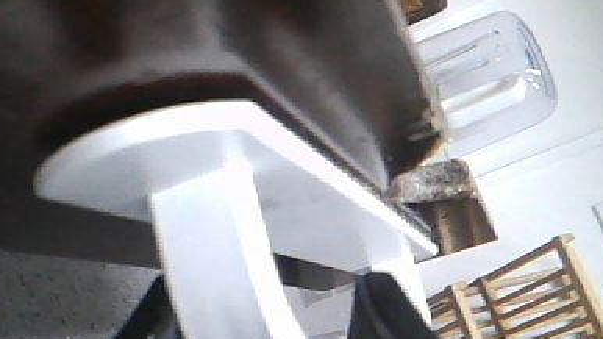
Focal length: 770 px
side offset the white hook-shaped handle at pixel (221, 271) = Left by 6 millimeters
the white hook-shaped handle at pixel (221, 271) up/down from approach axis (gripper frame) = Up by 23 millimeters
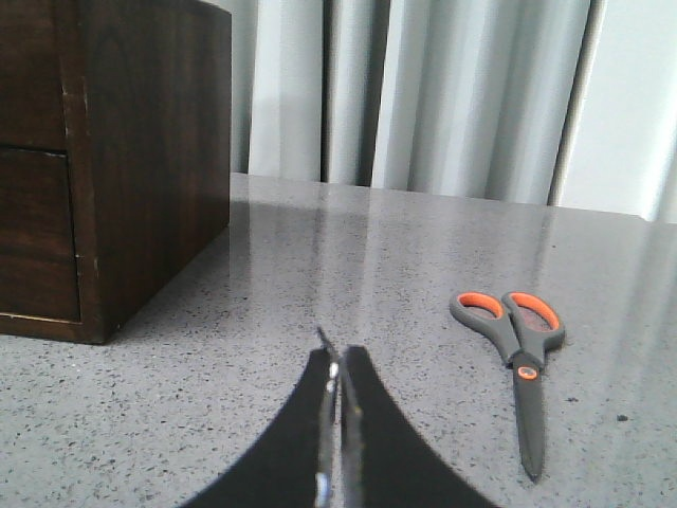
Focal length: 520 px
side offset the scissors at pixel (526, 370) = Right by 111 millimeters
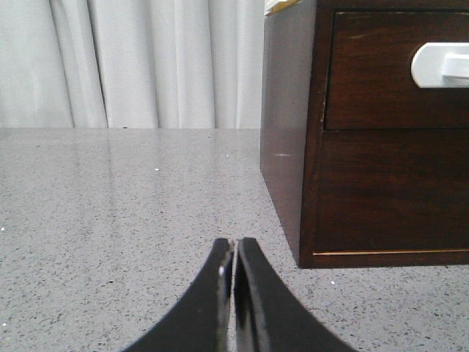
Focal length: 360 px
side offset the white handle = Right by 141 millimeters
